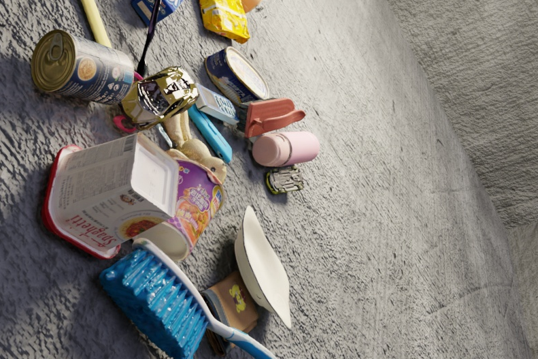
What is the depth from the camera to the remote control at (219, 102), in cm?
107.2
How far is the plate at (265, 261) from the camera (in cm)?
97.1
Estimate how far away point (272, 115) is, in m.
1.12
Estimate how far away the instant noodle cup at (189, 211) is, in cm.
80.4
